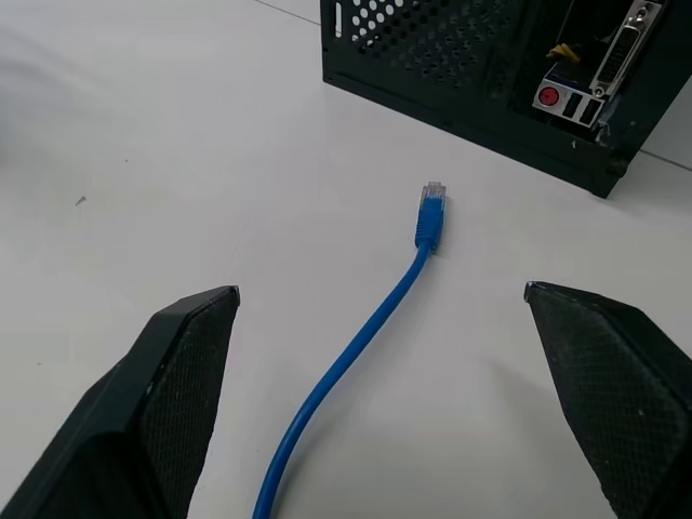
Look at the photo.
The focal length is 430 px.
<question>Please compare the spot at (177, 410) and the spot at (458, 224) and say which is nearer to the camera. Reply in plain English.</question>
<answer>It's the spot at (177, 410).</answer>
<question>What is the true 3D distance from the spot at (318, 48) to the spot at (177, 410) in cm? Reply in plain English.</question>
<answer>Estimated: 31.0 cm.</answer>
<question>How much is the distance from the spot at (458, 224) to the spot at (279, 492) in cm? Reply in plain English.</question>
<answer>They're about 14.0 cm apart.</answer>
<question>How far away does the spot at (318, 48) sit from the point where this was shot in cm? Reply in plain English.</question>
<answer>31.8 cm or so.</answer>
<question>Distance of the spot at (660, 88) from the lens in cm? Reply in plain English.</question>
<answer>17.7 cm from the camera.</answer>
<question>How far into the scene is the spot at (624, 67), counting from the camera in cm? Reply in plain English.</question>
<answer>That's 17.9 cm.</answer>
